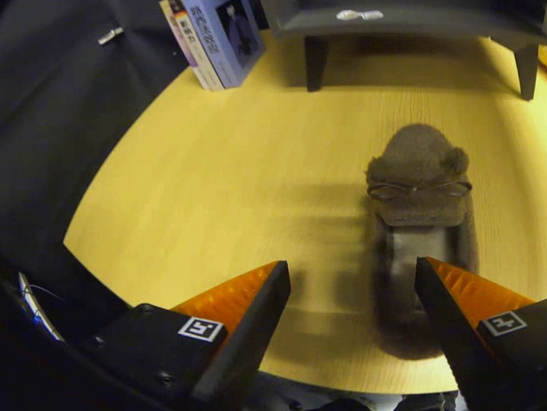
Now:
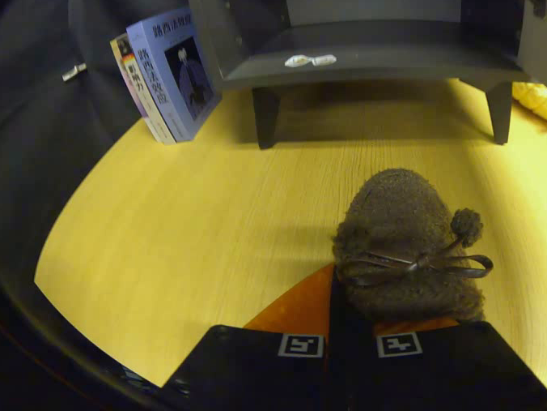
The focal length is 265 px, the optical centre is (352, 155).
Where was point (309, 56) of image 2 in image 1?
[358, 11]
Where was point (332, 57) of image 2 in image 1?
[379, 13]
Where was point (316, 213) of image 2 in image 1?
[361, 147]
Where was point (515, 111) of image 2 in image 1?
[541, 73]
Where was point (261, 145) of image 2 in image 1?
[309, 88]
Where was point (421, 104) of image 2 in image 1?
[456, 60]
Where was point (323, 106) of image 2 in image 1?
[365, 58]
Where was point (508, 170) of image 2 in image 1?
[533, 125]
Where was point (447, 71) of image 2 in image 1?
[480, 31]
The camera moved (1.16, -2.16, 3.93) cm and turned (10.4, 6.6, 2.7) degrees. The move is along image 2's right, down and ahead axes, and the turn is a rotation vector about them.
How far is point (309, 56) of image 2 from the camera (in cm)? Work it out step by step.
Same point in image 1: (358, 11)
Lens distortion: too large to triangulate
Depth by eye ≈ 27.5 cm
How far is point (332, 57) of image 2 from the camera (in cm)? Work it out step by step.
Same point in image 1: (379, 13)
Lens distortion: too large to triangulate
Depth by eye ≈ 26.2 cm
